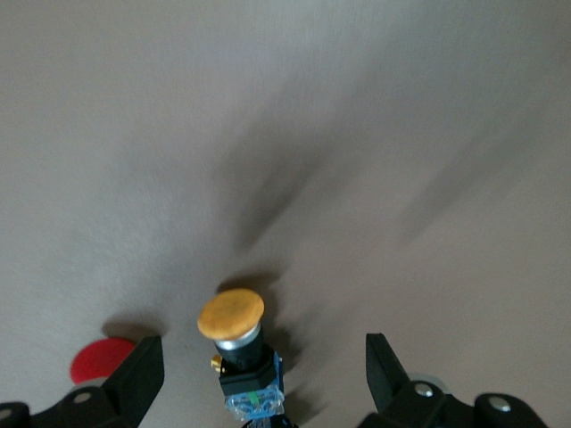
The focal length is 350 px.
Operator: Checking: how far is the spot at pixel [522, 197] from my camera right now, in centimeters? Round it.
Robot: 19 cm
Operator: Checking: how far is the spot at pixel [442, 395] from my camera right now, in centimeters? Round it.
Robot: 10 cm
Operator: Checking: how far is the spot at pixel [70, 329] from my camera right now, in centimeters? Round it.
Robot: 22 cm
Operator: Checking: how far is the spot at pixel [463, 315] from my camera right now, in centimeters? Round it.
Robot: 22 cm
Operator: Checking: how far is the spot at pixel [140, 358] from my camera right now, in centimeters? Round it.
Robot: 13 cm
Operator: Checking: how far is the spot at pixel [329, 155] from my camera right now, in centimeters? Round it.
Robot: 18 cm
